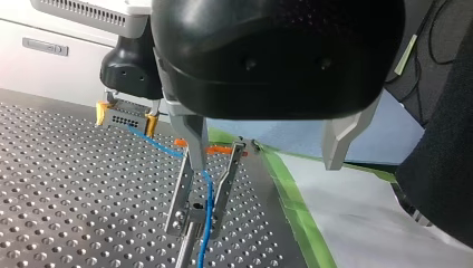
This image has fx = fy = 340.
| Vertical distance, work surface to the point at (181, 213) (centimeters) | 12.2 |
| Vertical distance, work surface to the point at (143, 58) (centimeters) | 16.3 |
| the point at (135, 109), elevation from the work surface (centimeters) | 9.4 |
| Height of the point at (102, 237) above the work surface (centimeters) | 0.0 |
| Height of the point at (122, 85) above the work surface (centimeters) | 12.8 |
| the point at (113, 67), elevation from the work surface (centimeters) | 14.5 |
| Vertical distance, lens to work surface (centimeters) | 23.4 |
